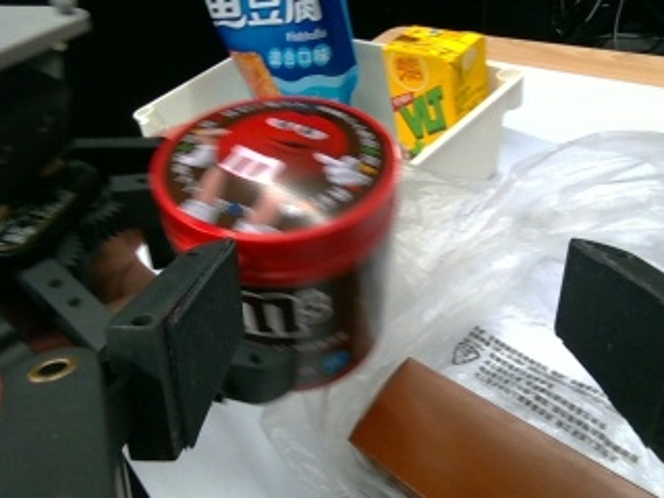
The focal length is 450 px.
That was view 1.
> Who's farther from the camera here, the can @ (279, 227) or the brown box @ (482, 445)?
The brown box
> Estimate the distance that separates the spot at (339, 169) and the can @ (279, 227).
Approx. 2.4 cm
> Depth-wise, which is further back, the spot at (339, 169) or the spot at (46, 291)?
The spot at (46, 291)
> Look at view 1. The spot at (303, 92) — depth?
Approx. 39.3 cm
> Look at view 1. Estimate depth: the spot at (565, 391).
Approx. 23.0 cm
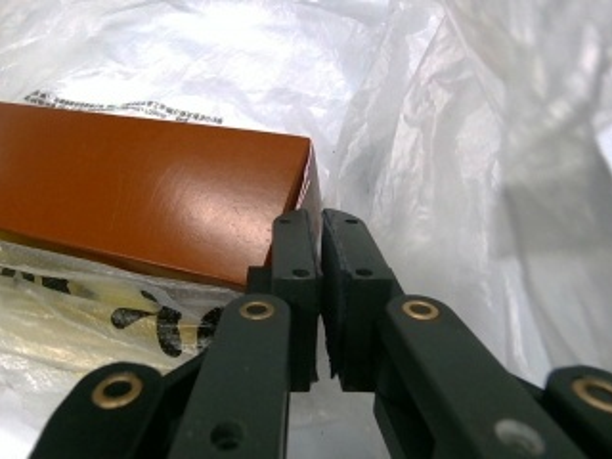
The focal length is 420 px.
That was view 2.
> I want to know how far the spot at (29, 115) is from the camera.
Approx. 12.8 cm
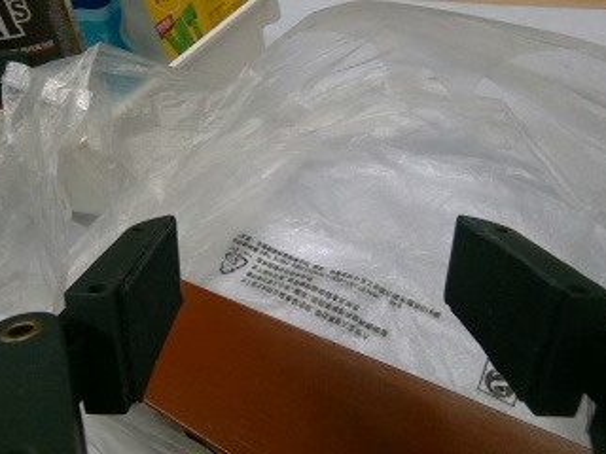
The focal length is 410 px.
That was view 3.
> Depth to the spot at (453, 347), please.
Approx. 19.0 cm
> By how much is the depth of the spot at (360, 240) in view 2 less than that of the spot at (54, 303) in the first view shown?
4.4 cm
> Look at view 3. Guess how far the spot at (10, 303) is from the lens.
Approx. 16.8 cm
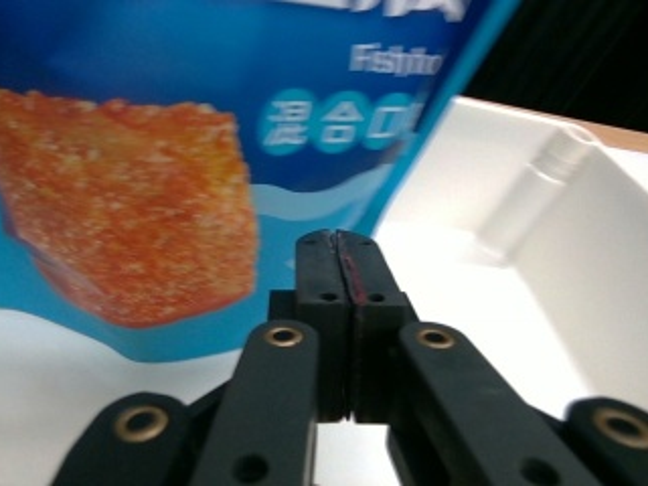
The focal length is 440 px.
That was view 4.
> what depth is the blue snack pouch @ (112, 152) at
Approx. 8.9 cm
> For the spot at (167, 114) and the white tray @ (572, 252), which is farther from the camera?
The white tray @ (572, 252)
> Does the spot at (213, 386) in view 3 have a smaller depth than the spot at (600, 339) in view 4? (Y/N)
Y
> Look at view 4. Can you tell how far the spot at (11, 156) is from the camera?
Approx. 8.7 cm
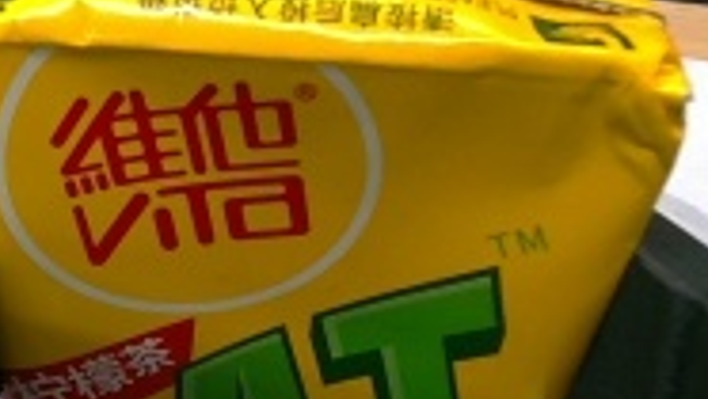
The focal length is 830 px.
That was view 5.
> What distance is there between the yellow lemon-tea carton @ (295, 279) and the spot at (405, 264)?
Approx. 1.0 cm
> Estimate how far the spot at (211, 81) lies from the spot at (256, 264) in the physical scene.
Approx. 1.9 cm
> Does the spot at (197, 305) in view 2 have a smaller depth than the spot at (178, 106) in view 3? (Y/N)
Y
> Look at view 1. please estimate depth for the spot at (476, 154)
Approx. 32.0 cm
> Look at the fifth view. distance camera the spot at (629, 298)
Approx. 8.2 cm
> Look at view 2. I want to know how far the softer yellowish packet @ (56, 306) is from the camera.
Approx. 13.2 cm
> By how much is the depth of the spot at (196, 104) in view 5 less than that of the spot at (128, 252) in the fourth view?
4.7 cm
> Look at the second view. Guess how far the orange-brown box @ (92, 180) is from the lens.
Approx. 10.4 cm
